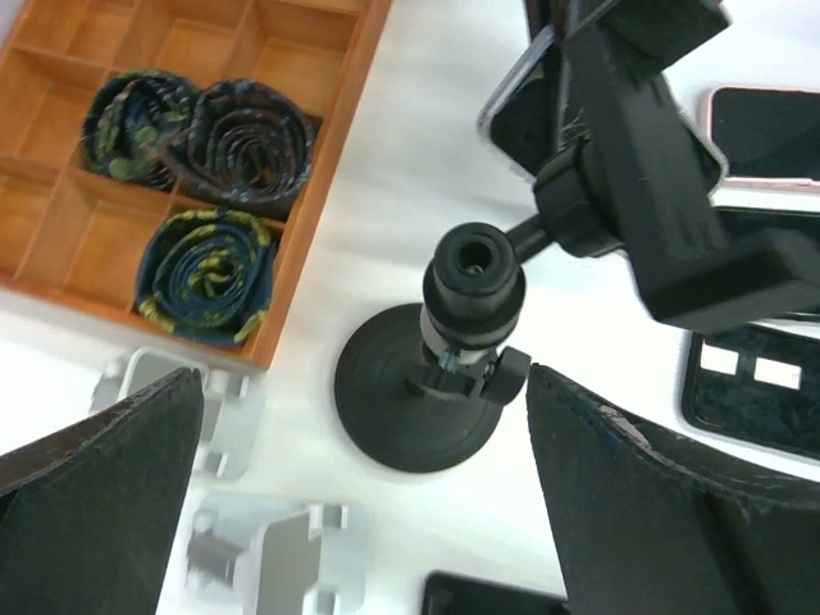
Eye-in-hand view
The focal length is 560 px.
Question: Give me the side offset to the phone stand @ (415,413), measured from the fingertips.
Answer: right by 32 mm

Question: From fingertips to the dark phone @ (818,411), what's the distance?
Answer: about 345 mm

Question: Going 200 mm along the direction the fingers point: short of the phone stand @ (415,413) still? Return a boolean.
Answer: false

